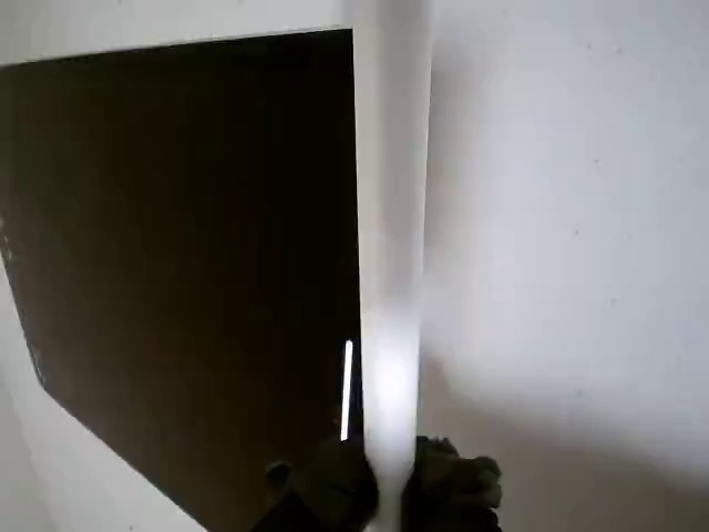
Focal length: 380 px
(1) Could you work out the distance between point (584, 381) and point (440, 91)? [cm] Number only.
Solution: 8.4
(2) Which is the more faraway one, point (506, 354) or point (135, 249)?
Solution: point (135, 249)
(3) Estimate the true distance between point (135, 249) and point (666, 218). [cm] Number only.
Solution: 16.4
